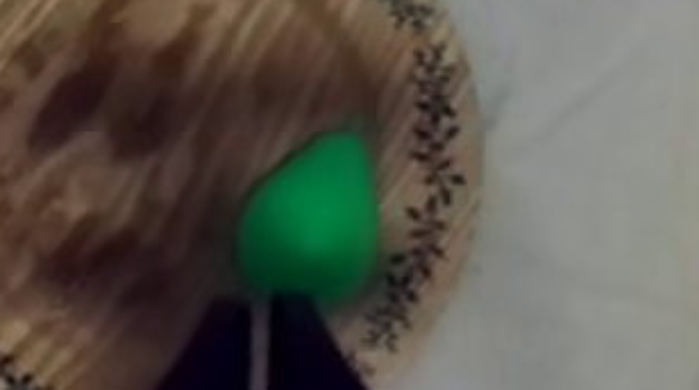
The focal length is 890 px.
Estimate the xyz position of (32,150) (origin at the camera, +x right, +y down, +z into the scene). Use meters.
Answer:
(-0.154, -0.020, 0.413)

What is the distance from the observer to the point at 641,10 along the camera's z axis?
43.7 centimetres

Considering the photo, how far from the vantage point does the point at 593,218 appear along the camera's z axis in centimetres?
42.7

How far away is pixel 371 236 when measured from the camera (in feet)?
1.24

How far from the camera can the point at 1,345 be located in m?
0.40

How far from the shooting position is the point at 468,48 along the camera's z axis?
1.409 feet

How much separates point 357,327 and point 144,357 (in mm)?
101

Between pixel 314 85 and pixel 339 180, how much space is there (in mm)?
68

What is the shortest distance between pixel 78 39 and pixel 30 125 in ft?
0.16

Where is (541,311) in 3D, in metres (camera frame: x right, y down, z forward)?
(0.094, 0.058, 0.423)

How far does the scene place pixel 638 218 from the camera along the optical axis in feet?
1.41

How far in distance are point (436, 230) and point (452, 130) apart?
0.05m

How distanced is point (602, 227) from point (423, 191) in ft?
0.31

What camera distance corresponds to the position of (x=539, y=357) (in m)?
0.42

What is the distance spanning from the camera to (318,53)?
42.1 cm

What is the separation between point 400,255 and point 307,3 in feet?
0.42

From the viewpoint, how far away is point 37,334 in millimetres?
403

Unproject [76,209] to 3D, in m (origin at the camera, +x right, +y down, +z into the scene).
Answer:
(-0.131, 0.008, 0.412)
